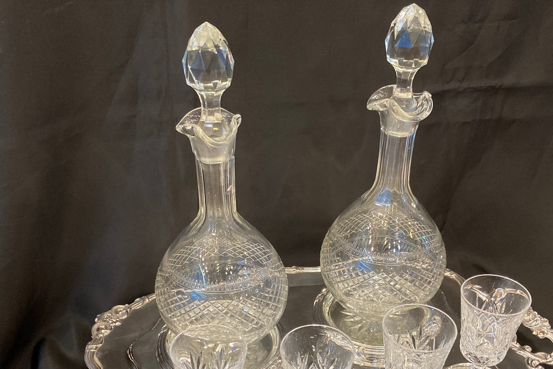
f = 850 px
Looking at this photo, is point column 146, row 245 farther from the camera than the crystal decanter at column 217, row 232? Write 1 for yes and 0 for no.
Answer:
1
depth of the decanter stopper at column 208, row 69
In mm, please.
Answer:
Maybe 740 mm.
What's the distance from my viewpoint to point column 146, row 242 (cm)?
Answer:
Its depth is about 106.2 cm.
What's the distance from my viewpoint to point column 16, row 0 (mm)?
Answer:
Somewhere near 833 mm.
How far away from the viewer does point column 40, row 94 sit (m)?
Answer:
It's about 0.890 m away.
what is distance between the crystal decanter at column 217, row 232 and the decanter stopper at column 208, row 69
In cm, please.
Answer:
About 15.6 cm.
